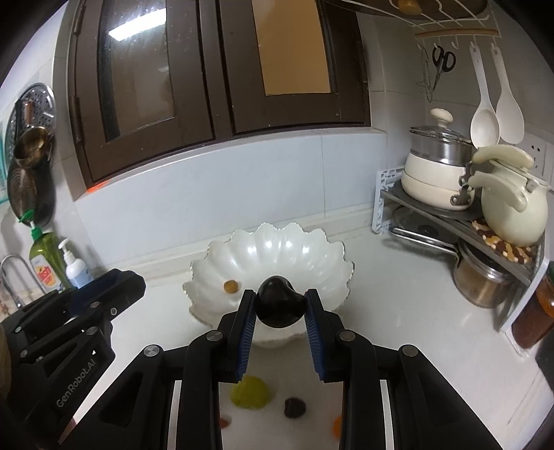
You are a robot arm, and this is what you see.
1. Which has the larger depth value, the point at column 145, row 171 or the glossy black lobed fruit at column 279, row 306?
point at column 145, row 171
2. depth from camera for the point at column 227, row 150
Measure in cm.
38.1
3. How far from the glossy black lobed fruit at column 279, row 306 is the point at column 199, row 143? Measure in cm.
43.1
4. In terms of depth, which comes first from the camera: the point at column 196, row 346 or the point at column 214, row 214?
point at column 196, row 346
